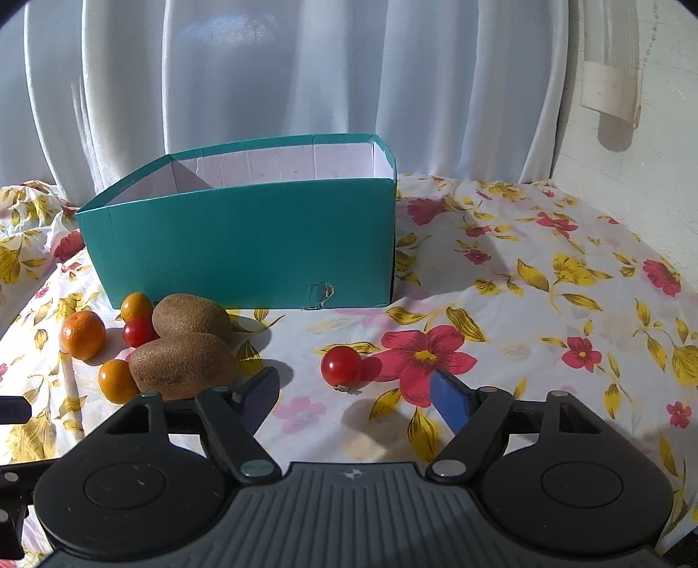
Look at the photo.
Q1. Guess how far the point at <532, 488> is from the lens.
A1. Roughly 1.8in from the viewpoint.

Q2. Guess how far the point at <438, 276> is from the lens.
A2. Roughly 11.9in from the viewpoint.

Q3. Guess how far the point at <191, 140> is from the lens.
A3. Roughly 17.0in from the viewpoint.

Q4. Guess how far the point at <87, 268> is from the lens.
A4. Roughly 13.4in from the viewpoint.

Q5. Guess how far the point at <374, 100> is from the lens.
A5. Roughly 17.8in from the viewpoint.

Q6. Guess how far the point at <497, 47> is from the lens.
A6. Roughly 15.3in from the viewpoint.

